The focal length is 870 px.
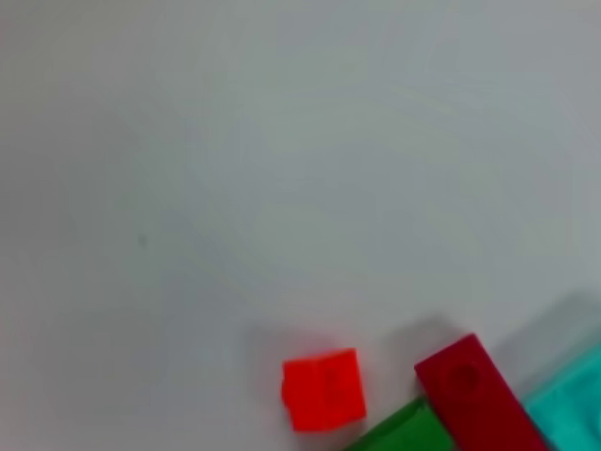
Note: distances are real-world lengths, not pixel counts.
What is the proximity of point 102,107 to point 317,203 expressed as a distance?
0.183 ft

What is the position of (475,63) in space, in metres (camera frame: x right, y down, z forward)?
(0.039, -0.037, 0.201)

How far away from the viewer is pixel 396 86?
0.202m

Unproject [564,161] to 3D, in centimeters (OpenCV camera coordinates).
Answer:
(5.8, -1.4, 19.8)

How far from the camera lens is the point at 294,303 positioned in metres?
0.201

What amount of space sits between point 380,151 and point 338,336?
0.044 m

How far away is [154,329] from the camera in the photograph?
203mm

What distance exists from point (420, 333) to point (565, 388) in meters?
0.032

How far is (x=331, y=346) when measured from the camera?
20.0cm

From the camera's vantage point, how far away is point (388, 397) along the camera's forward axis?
0.199 m

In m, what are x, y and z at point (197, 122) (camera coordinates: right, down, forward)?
(-0.024, -0.024, 0.205)

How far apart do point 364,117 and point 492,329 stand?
5.6 centimetres

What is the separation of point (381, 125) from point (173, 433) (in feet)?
0.281

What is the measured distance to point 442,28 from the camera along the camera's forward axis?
0.202m

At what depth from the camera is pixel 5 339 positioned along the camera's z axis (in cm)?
20.5

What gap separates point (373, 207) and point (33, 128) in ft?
0.271

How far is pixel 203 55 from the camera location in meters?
0.205

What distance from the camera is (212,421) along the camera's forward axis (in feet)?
0.659
